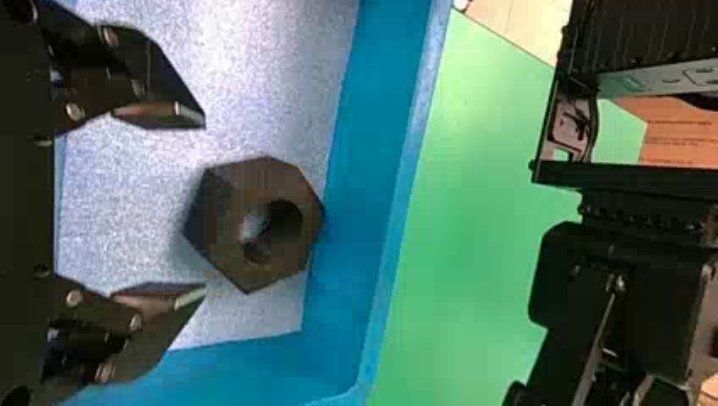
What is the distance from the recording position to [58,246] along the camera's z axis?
234 millimetres

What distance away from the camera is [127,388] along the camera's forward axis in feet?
0.798

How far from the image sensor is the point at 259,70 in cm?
28.0

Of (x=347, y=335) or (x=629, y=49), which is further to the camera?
(x=347, y=335)

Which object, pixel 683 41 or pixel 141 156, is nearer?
pixel 683 41

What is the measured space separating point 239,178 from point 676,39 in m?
0.244

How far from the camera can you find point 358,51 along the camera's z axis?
0.311 metres

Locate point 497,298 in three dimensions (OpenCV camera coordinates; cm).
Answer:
(21.1, 14.3, 56.4)

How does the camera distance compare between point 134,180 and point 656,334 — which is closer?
point 656,334

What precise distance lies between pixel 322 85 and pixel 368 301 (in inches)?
7.26

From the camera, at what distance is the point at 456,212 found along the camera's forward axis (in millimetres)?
466

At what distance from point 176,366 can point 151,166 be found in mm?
151

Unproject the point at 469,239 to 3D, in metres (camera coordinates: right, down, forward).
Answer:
(0.147, 0.045, 0.493)

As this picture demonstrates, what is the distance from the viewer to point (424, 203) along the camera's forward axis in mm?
431

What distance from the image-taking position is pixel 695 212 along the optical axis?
4.65 inches

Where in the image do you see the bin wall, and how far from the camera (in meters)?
(376, 195), 0.282 meters

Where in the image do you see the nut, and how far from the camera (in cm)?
(283,186), 28.2 cm

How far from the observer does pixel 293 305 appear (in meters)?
0.348

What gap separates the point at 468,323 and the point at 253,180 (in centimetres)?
40.4
